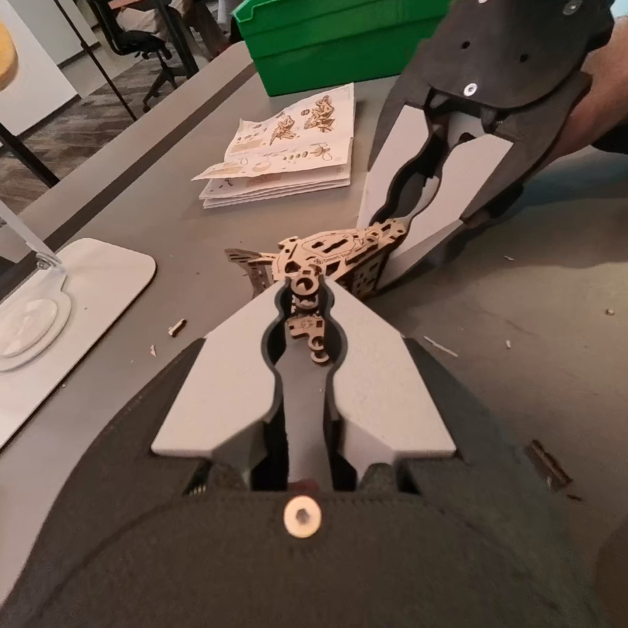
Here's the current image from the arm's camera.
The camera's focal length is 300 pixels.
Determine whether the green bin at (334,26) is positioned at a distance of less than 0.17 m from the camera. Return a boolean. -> false
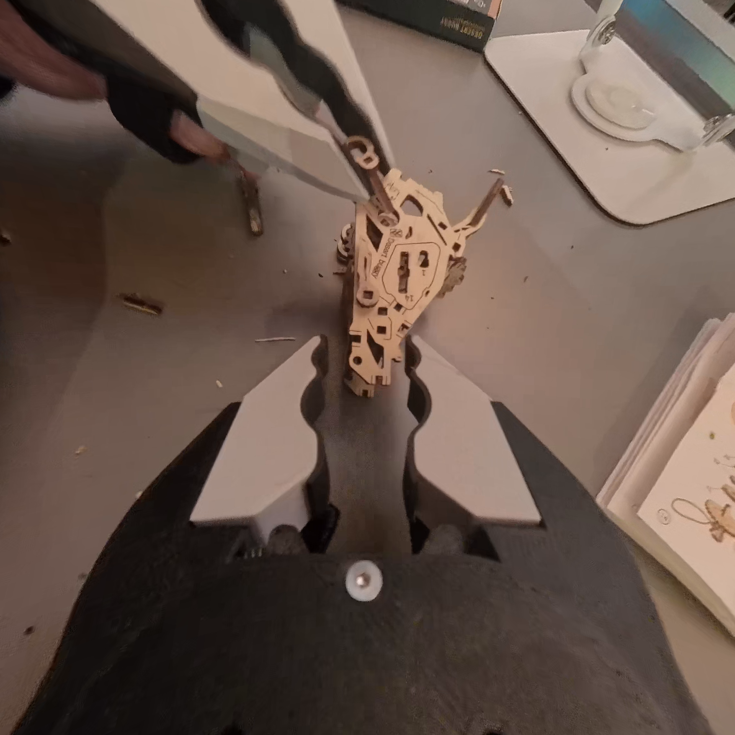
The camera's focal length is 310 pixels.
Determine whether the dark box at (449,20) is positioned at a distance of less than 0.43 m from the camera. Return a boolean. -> true
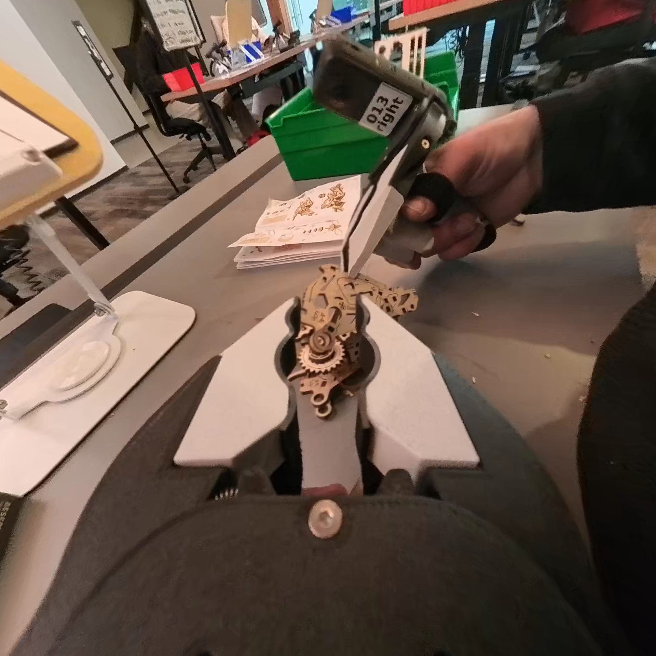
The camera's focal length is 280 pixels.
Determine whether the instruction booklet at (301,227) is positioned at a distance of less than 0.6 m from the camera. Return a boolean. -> true
